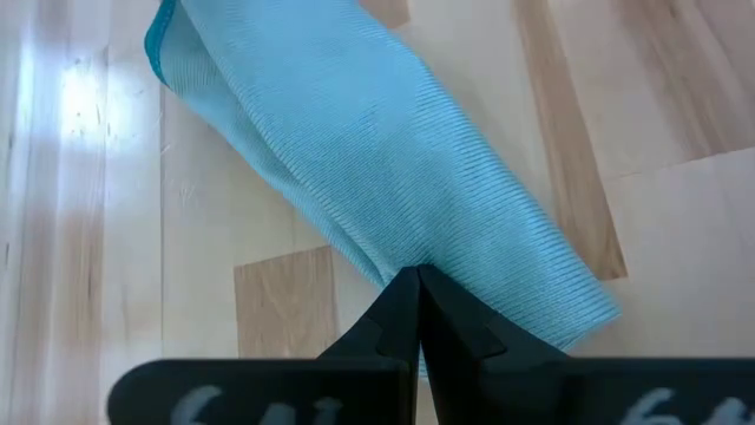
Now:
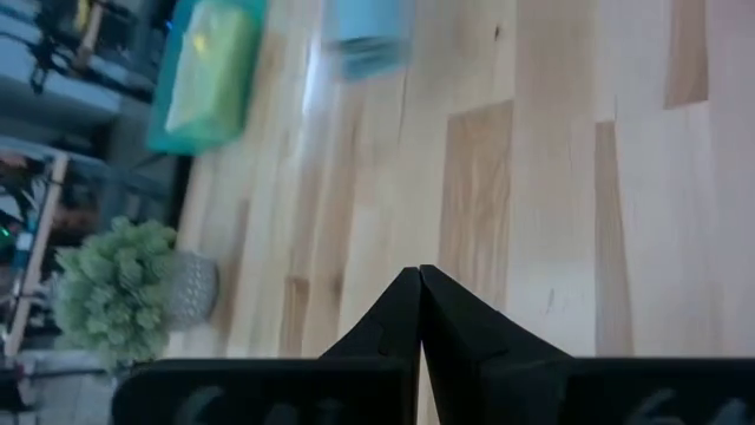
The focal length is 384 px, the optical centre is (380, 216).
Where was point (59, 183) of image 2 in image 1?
out of view
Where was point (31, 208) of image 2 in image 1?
out of view
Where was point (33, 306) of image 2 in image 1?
out of view
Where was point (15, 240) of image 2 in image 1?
out of view
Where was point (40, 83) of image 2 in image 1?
out of view
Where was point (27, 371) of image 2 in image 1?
out of view
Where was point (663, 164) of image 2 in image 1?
hidden
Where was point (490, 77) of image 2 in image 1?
[278, 199]
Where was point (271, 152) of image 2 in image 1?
out of view
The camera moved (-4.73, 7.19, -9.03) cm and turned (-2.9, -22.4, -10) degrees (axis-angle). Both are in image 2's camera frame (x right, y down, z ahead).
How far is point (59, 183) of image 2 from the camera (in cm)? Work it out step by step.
In image 1: out of view, so can't triangulate
Estimated depth ≈ 240.6 cm
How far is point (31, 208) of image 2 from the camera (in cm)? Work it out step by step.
In image 1: out of view, so can't triangulate
Estimated depth ≈ 241.2 cm
